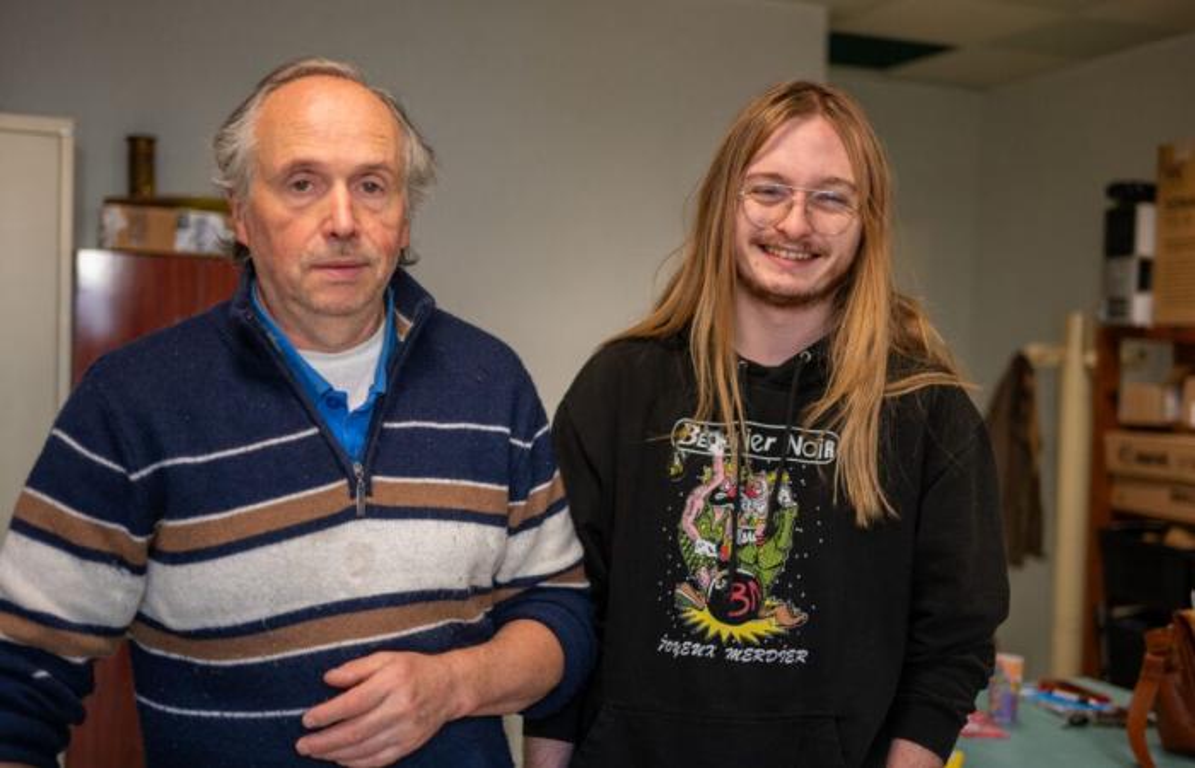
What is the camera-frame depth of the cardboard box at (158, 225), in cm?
305.7
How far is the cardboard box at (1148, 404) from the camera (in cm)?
399.0
